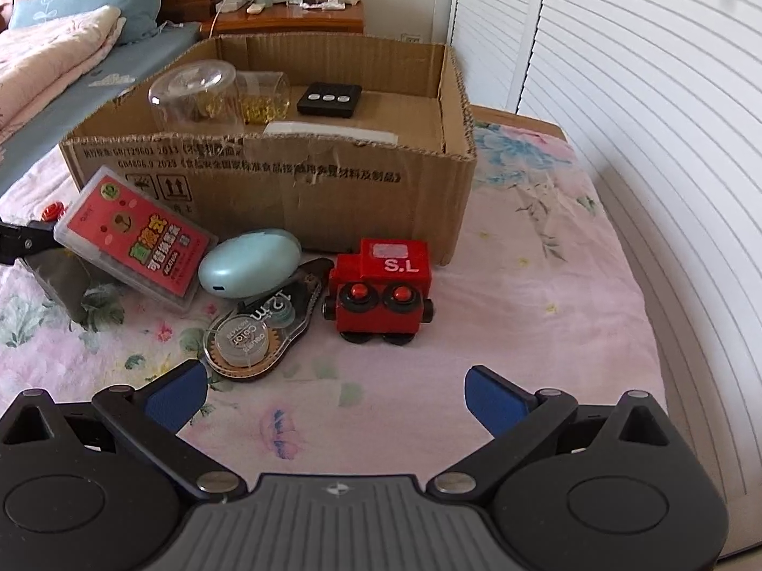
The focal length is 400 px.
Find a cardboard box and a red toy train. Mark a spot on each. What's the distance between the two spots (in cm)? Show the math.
Cardboard box: pixel (334, 191), depth ≈ 20.3 cm
Red toy train: pixel (379, 286), depth ≈ 19.3 cm
Offset across the image ≈ 5.3 cm
Depth offset = 20.3 - 19.3 = 1.0 cm
Straight-line distance = √(offset across the image² + depth offset²) = √(5.3² + 1.0²) = 5.4 cm
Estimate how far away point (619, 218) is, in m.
0.407
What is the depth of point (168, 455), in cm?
6.2
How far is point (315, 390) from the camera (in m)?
0.183
